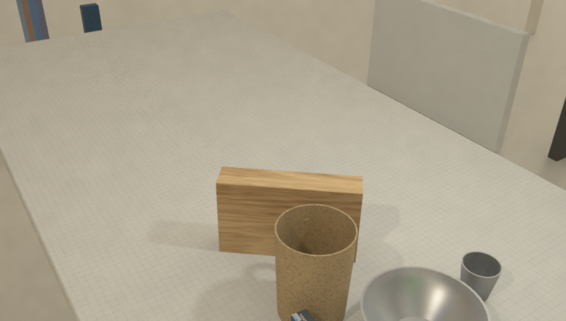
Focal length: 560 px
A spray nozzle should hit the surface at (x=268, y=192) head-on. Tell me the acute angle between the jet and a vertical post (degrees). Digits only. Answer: 90
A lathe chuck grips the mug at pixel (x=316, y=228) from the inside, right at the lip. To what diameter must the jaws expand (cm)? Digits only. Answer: 8.3
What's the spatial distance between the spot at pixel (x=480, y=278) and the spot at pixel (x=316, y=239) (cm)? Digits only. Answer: 19.0
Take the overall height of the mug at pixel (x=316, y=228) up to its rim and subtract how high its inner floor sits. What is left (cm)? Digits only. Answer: 11.0
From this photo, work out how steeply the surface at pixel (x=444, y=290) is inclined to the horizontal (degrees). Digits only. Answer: 50
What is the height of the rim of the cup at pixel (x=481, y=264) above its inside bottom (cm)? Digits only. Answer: 3.9
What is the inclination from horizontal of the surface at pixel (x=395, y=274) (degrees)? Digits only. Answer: 63
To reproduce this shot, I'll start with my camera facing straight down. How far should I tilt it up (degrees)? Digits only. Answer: 59
